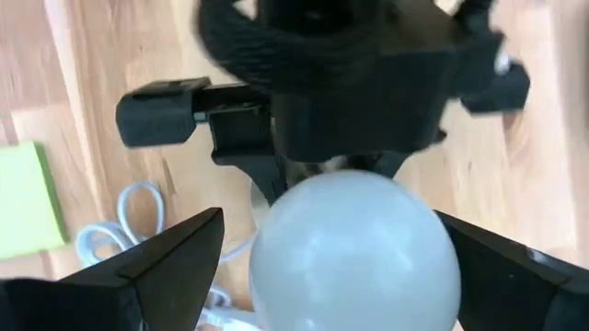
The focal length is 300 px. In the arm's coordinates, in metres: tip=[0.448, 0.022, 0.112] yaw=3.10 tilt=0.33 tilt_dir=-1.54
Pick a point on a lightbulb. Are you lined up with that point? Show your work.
Lightbulb: at (354, 270)
Going straight down, the gripper lands at: (325, 218)
Offset right in the picture ≈ 0.005 m
Offset up in the picture ≈ -0.006 m
Picture right, in the arm's axes = (cos(yaw), sin(yaw)) = (cos(3.10), sin(3.10)) = (-0.999, 0.042)
Picture up, in the arm's axes = (-sin(yaw), cos(yaw)) = (-0.042, -0.999)
Move = offset right × picture right + offset up × picture up = 0.005 × (-0.999, 0.042) + (-0.006) × (-0.042, -0.999) = (-0.005, 0.006) m
Target = tip + move = (0.448, 0.022) + (-0.005, 0.006) = (0.443, 0.028) m
Distance to move = √((-0.005)² + 0.006²) = 0.008 m
Lined up (within 0.02 m)? 0.008 < 0.02, so yes
